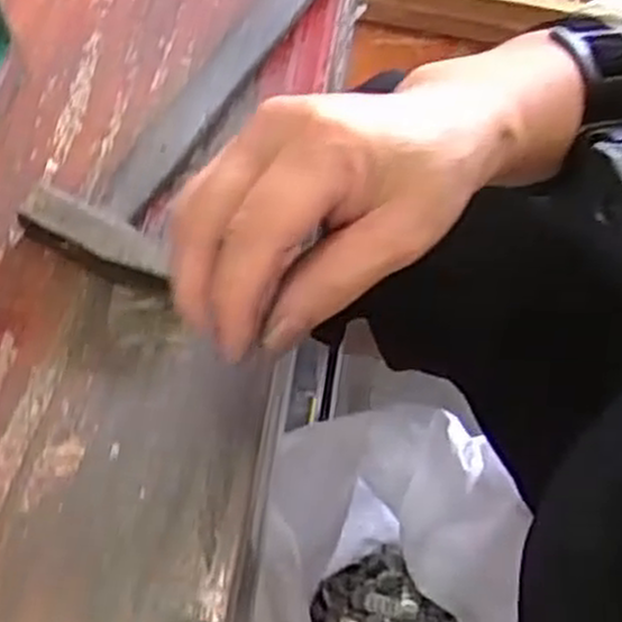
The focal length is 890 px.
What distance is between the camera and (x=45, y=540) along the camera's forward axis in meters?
0.322

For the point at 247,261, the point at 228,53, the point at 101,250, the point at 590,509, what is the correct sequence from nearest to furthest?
the point at 247,261
the point at 101,250
the point at 228,53
the point at 590,509

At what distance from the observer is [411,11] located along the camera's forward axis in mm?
711

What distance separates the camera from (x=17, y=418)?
342 millimetres

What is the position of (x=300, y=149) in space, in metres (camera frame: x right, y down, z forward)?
(-0.003, -0.048, 0.266)

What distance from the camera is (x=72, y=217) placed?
0.362 m

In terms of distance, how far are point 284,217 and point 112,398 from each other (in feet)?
0.403

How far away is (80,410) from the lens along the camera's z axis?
34.5 cm

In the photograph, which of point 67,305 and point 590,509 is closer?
point 67,305

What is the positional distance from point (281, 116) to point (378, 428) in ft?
1.864

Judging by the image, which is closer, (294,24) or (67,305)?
(67,305)

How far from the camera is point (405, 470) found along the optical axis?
825mm

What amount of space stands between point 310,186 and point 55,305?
0.487 feet

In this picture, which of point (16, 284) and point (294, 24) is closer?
point (16, 284)

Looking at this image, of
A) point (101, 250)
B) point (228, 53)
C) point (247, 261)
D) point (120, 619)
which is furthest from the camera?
point (228, 53)

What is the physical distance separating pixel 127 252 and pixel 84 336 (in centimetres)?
3.8

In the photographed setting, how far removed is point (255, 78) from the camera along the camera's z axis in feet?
1.365

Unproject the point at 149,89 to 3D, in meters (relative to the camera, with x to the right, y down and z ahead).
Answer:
(-0.077, -0.107, 0.418)

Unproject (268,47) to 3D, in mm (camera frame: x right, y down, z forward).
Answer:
(-20, -125, 417)

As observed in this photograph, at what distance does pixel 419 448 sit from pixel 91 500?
0.527 meters

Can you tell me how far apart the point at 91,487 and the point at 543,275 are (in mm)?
393

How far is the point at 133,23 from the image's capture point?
17.16 inches

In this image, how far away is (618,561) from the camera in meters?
0.503
